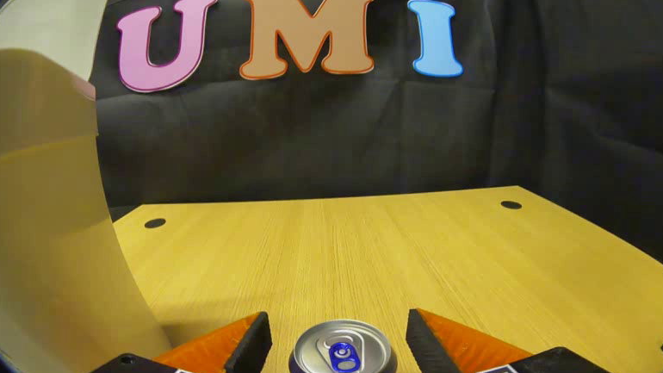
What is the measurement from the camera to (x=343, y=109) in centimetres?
65.0

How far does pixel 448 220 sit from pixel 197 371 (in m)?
0.51

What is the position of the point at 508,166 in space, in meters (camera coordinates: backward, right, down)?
(-0.669, 0.513, -0.066)

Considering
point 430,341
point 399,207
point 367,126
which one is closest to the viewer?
point 430,341

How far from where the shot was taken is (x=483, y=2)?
1.712 feet

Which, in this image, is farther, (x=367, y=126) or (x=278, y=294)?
(x=367, y=126)

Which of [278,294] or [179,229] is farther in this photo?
[179,229]

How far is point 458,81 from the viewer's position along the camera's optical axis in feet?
2.01

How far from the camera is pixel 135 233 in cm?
46.1

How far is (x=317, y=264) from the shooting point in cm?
37.8

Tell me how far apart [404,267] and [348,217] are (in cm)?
20.4

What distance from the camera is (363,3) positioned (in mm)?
541

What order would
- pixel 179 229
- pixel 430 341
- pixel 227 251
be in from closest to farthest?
pixel 430 341, pixel 227 251, pixel 179 229

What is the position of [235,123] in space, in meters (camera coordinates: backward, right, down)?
(-0.621, -0.236, -0.174)

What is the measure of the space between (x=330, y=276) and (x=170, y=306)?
218mm

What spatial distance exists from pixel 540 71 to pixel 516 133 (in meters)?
0.23

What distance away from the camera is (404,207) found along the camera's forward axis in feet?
1.92

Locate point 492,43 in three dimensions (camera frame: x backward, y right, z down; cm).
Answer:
(-56.0, 44.3, -45.4)

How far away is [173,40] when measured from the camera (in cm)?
50.3

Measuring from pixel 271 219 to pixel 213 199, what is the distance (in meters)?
0.25

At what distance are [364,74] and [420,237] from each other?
1.495ft

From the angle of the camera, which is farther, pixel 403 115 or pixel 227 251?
pixel 403 115

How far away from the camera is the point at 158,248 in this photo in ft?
1.32
